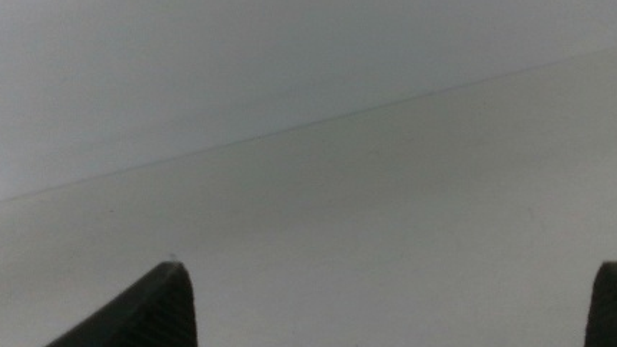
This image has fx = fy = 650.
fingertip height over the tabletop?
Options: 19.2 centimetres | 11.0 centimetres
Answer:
19.2 centimetres
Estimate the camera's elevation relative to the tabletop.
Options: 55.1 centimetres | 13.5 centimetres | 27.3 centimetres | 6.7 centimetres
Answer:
27.3 centimetres
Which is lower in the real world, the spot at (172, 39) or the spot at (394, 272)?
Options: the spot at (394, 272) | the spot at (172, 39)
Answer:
the spot at (394, 272)
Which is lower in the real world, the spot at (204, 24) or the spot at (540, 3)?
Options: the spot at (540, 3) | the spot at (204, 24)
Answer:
the spot at (540, 3)
